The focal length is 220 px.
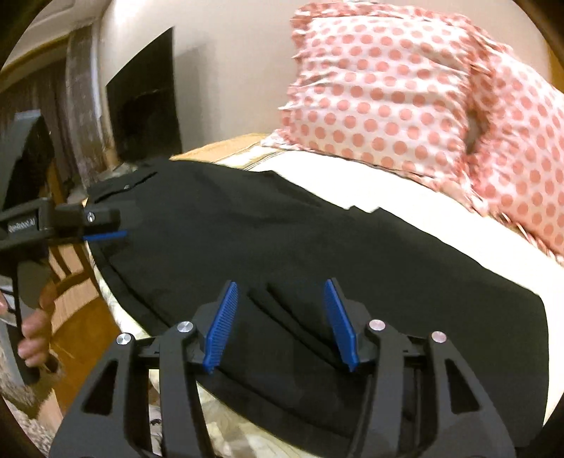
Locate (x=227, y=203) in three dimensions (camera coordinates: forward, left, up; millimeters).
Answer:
(256, 66, 33)

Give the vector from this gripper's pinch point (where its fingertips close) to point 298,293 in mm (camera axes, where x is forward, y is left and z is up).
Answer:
(23, -11, -9)

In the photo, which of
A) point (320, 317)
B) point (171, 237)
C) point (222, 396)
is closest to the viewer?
point (222, 396)

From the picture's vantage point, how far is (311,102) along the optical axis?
1.447ft

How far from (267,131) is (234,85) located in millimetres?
250

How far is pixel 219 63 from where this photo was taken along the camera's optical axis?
2.206 ft

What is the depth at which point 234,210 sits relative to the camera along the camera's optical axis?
0.245m

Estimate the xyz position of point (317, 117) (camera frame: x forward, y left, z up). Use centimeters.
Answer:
(44.2, -8.1, 25.6)

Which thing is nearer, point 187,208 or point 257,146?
point 187,208

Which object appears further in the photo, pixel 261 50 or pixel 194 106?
pixel 194 106

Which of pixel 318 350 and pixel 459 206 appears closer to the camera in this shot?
pixel 318 350

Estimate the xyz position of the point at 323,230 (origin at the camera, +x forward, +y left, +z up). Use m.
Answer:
(0.211, -0.042, 0.000)

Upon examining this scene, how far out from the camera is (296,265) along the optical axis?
18.1 centimetres

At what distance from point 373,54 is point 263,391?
1.845 feet

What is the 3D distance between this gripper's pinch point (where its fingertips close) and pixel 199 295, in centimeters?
7.3

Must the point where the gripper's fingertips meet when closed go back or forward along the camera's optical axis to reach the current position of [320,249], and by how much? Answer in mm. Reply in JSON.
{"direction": "forward", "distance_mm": 64}

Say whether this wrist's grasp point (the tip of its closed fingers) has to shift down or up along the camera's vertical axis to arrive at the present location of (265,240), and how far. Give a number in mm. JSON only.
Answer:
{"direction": "up", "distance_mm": 27}

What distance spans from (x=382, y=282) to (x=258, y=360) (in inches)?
4.31

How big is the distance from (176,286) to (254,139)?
53.6 cm

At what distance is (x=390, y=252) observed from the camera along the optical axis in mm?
179

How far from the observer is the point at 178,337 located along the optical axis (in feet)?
0.217

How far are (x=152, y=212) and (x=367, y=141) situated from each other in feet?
1.343

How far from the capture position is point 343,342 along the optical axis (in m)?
0.075

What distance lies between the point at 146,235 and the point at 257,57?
0.711 m

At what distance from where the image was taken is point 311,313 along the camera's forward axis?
0.137 m

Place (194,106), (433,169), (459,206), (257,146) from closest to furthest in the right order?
1. (459,206)
2. (433,169)
3. (257,146)
4. (194,106)

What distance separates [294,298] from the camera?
148mm
